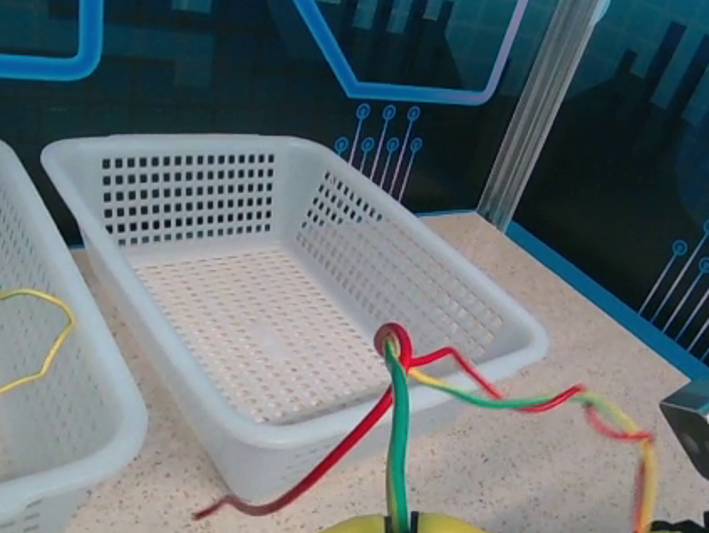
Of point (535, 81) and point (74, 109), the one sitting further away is point (535, 81).
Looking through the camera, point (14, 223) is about 448 millimetres away.
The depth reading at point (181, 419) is 453 millimetres.
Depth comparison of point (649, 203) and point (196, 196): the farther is point (649, 203).
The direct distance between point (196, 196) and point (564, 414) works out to 385 millimetres.
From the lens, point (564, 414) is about 559 millimetres away.
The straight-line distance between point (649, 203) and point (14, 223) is 654 millimetres.
